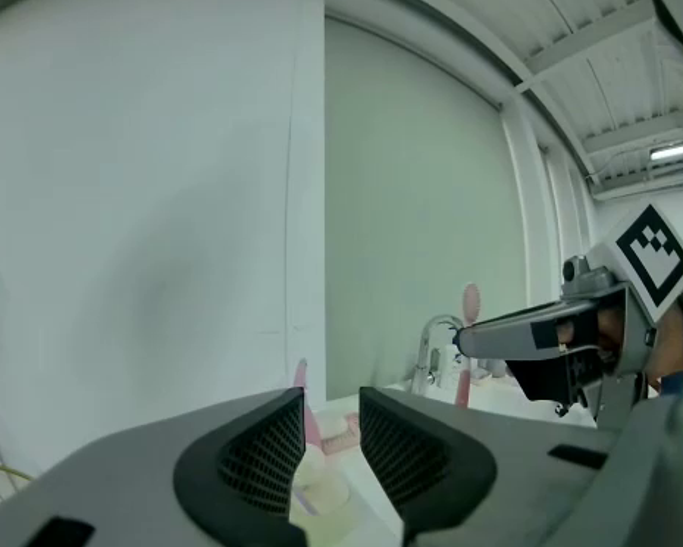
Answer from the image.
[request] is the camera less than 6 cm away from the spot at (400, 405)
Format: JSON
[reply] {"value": false}
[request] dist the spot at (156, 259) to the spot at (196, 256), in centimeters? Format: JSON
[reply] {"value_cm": 8.7}
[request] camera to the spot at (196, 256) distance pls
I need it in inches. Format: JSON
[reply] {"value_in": 16.4}
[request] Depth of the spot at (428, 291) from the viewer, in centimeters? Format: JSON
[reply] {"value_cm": 85.1}
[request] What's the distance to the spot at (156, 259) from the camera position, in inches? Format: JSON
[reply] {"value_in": 15.0}
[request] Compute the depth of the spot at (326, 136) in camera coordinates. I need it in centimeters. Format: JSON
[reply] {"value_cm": 70.3}
